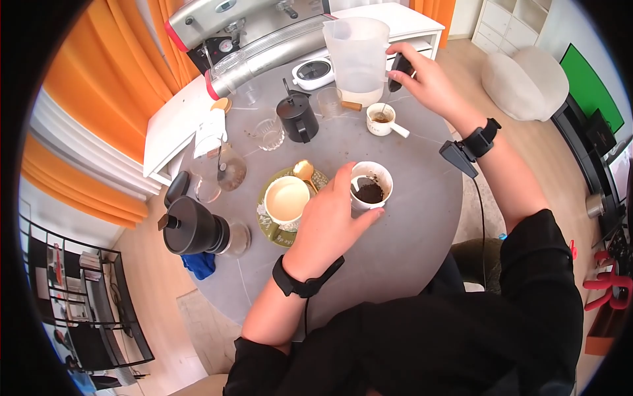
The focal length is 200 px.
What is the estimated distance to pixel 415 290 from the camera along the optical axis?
1.133 ft

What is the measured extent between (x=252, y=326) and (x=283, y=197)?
256 millimetres

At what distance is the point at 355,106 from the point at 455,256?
1.737 feet

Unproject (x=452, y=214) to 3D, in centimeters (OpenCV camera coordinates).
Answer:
(24.8, 2.3, 36.9)

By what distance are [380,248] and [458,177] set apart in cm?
23.5

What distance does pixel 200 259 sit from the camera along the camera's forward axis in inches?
14.11

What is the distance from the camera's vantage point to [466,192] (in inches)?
39.40

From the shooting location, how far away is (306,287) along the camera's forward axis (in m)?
0.234

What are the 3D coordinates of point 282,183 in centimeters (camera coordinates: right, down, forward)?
(-9.3, -3.6, 36.8)

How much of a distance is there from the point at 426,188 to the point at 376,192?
5.53 inches

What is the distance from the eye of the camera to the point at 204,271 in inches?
14.74

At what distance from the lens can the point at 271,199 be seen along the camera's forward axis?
0.372m

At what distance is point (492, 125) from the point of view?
21.1cm

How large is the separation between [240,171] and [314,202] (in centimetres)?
28.3

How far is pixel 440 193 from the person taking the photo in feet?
1.267

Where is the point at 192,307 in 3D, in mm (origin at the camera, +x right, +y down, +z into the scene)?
(-947, 703, 1007)

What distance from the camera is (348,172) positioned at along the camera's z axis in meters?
0.265
